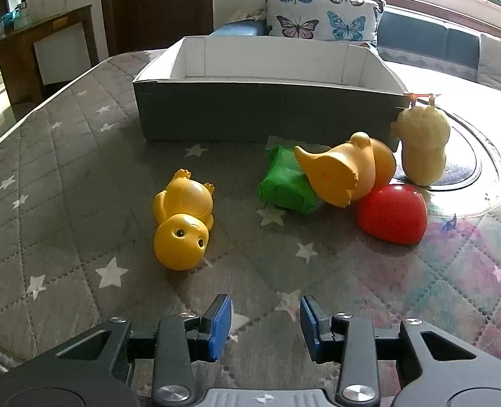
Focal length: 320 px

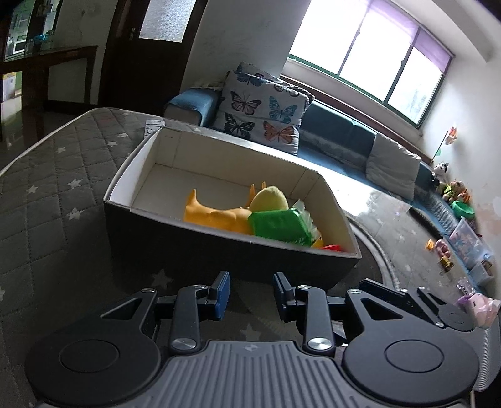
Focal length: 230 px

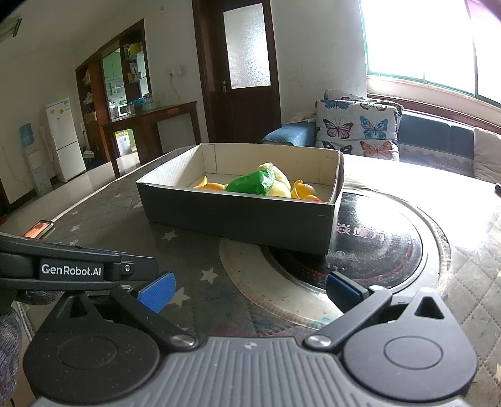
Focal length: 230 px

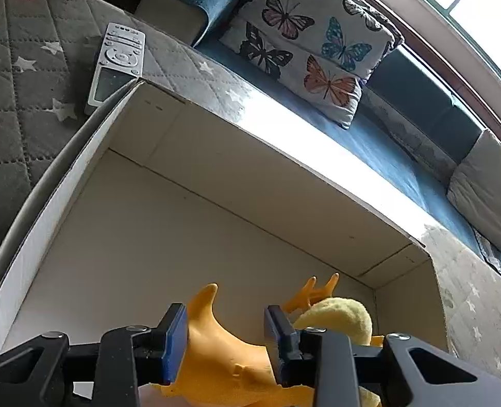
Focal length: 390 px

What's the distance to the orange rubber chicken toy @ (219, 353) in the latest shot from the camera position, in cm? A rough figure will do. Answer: Approx. 15 centimetres
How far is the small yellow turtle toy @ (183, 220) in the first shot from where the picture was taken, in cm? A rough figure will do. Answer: Approx. 19 centimetres
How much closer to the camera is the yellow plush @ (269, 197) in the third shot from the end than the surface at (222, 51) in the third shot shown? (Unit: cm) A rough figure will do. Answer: 185 centimetres
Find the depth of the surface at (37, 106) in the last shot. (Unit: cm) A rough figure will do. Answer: Approx. 26 centimetres
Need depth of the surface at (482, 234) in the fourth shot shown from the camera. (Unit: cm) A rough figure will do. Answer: Approx. 182 centimetres
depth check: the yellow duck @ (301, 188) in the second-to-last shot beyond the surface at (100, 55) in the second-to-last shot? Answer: No
